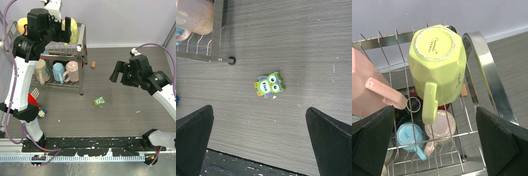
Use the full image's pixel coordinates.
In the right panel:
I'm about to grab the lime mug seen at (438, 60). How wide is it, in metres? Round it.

0.07 meters

